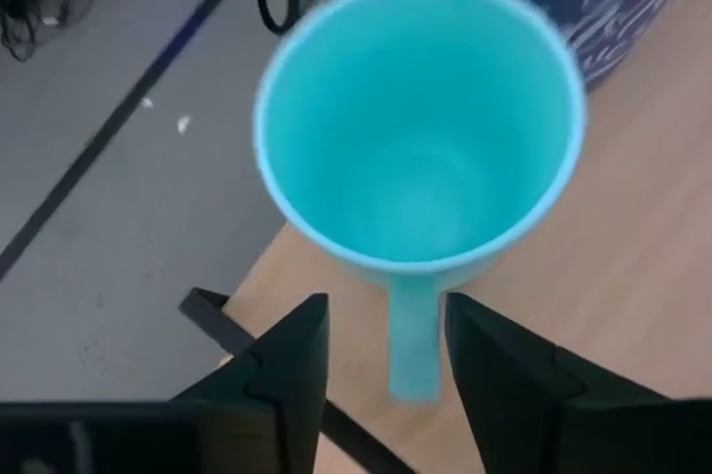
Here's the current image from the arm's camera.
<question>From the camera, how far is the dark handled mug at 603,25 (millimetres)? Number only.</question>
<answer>148</answer>
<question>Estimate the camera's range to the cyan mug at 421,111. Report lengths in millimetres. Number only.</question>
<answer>142</answer>
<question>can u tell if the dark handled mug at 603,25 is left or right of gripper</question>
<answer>right</answer>
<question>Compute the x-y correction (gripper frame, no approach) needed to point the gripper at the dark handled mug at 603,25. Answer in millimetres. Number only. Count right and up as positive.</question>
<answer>78, 76</answer>
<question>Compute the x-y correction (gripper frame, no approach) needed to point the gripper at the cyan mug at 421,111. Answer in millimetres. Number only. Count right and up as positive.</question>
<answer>13, 48</answer>
